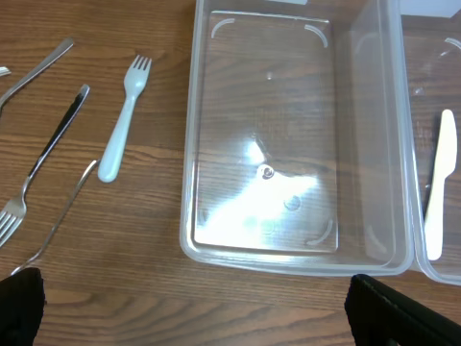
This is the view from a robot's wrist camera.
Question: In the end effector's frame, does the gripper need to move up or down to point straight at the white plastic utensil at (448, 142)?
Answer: down

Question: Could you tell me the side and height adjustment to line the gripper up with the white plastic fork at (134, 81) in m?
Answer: left: 0.074, up: 0.009

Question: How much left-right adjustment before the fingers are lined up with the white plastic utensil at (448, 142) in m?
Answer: right: 0.296

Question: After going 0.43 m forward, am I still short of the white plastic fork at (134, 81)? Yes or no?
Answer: no

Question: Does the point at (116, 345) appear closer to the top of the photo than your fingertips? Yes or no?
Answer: no

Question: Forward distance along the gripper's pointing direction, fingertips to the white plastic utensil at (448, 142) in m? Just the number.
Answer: 0.273

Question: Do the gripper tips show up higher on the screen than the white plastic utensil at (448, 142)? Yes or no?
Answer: no

